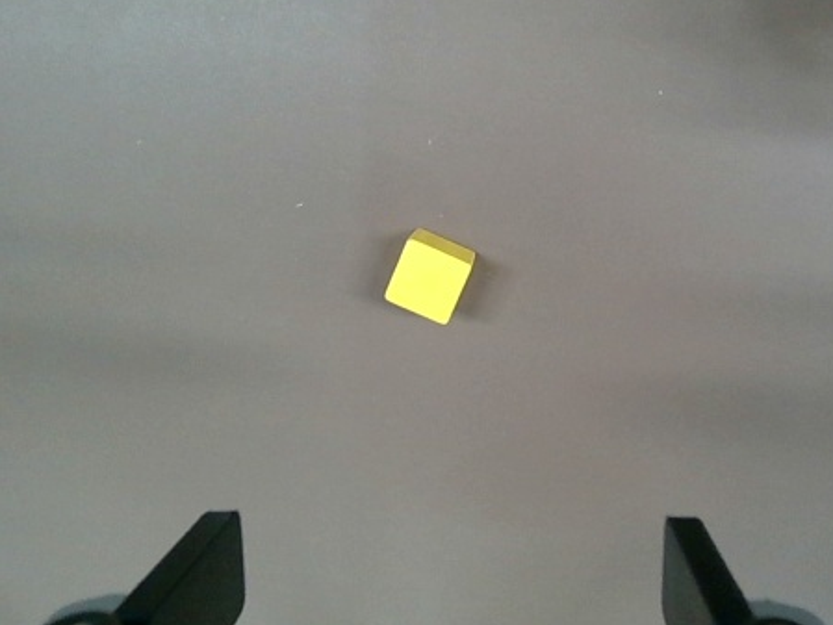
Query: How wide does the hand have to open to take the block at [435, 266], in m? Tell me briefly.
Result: In reality, the block at [435, 266] is 0.050 meters wide.
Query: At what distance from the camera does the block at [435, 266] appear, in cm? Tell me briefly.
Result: The distance from the camera to the block at [435, 266] is 51.3 centimeters.
